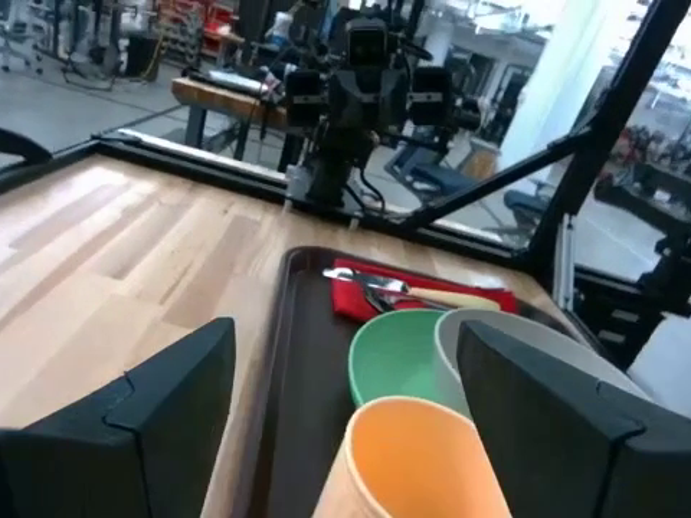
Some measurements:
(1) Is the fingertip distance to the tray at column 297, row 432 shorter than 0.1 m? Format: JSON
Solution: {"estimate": false}
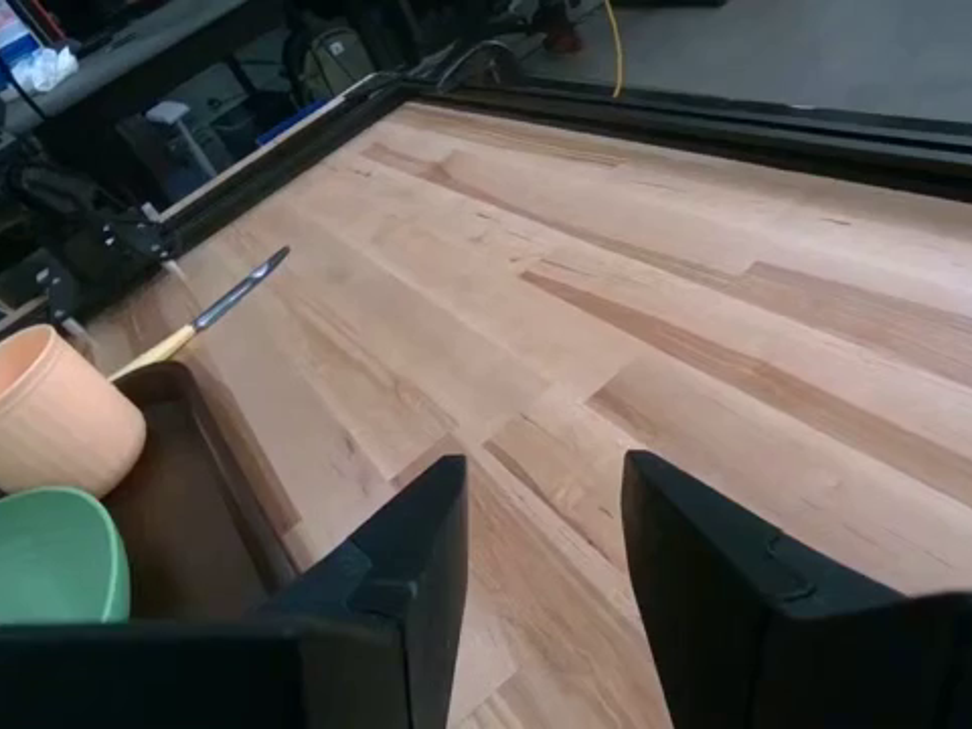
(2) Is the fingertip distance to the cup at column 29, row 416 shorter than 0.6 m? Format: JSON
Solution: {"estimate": true}
